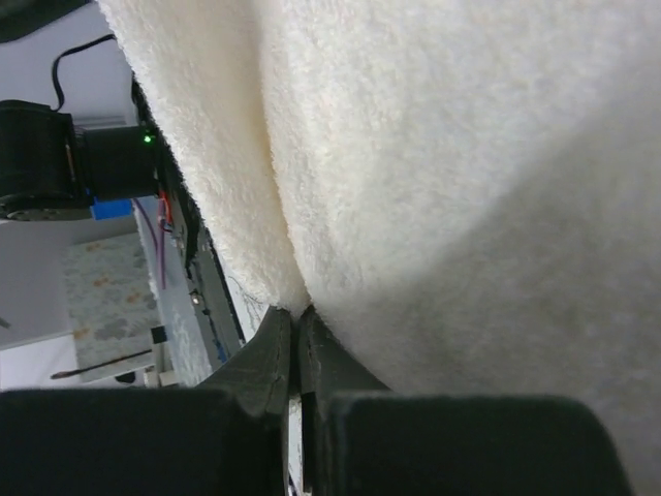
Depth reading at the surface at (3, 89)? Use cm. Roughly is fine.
59cm.

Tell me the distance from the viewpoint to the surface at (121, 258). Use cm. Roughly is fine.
224cm.

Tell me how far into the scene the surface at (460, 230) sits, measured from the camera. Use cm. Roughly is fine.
9cm.

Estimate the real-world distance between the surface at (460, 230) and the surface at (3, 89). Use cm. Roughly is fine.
73cm.

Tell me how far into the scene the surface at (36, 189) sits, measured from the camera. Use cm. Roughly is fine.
32cm.

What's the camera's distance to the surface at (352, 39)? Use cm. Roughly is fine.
10cm.

